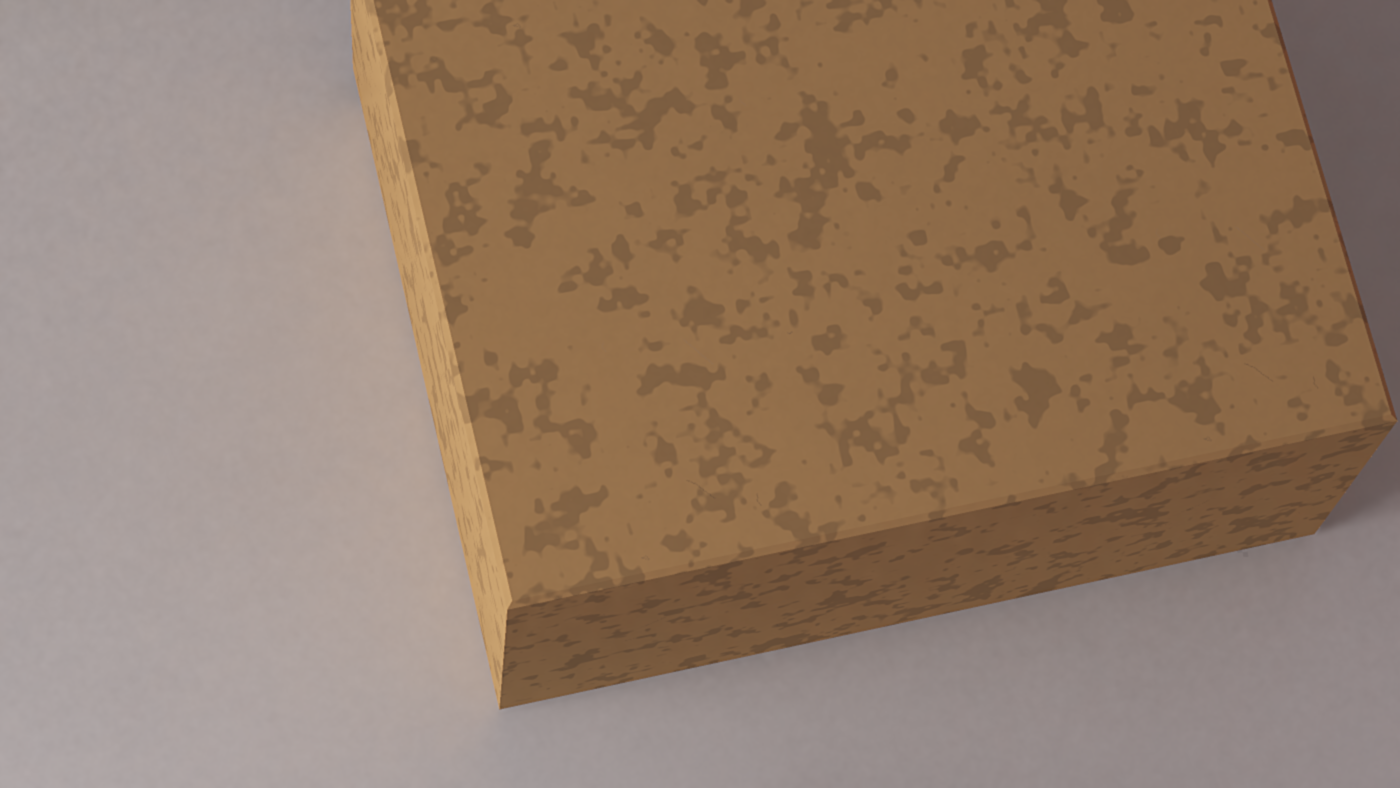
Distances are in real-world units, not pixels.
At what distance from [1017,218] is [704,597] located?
6.3cm

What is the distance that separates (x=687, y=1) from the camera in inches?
21.47

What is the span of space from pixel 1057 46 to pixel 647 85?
5.4cm

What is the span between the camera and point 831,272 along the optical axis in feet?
1.755

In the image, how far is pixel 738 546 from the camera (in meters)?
0.523

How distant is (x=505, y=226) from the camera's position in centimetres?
53.4

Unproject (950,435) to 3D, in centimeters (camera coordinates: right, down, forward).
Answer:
(3.2, 0.5, 52.9)

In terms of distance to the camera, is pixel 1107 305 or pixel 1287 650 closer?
pixel 1107 305

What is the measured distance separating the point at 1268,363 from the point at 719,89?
7.9cm

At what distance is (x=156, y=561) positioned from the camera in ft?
1.880

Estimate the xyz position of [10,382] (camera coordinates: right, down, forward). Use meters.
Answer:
(-0.095, -0.002, 0.580)

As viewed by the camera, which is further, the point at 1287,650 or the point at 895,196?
the point at 1287,650

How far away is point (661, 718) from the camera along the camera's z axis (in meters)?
0.571

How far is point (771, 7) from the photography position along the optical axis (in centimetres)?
54.6

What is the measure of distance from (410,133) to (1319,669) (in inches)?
5.83

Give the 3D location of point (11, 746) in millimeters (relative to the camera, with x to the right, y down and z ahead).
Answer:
(-93, 47, 564)

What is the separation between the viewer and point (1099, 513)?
54.4 centimetres

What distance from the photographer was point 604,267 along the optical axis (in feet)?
1.749

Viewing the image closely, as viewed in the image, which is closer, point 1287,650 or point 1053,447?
point 1053,447

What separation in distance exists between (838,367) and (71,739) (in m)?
0.119

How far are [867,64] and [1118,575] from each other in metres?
0.085
